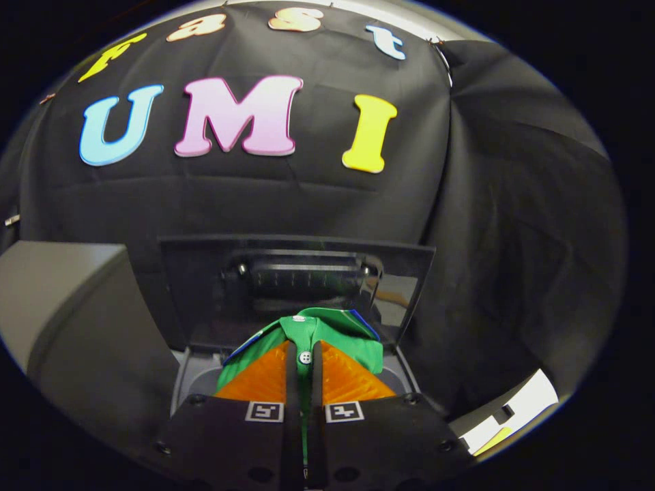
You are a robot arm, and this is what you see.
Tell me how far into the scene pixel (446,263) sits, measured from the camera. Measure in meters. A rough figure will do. 0.77 m
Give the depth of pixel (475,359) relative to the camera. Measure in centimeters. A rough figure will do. 60 cm
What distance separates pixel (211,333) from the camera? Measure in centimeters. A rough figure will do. 27 cm
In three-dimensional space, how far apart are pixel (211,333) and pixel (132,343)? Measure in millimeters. 128 mm
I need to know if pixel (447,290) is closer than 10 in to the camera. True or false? false
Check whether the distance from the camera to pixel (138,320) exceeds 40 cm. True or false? false
